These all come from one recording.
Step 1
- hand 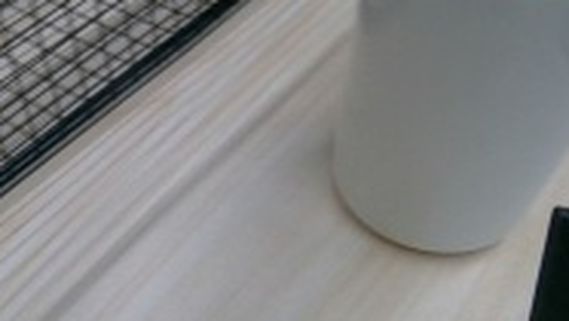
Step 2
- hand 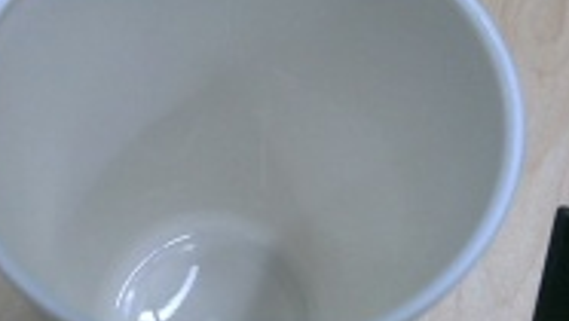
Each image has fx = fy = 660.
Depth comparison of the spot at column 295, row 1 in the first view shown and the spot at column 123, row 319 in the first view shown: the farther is the spot at column 295, row 1 in the first view shown.
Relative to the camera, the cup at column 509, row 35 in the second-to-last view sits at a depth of 15.3 centimeters.
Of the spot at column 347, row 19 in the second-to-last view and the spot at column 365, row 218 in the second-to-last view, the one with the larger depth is the spot at column 347, row 19 in the second-to-last view.
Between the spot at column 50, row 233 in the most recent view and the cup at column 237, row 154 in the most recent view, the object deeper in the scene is the cup at column 237, row 154 in the most recent view.
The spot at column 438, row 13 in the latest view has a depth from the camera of 10.0 centimeters.
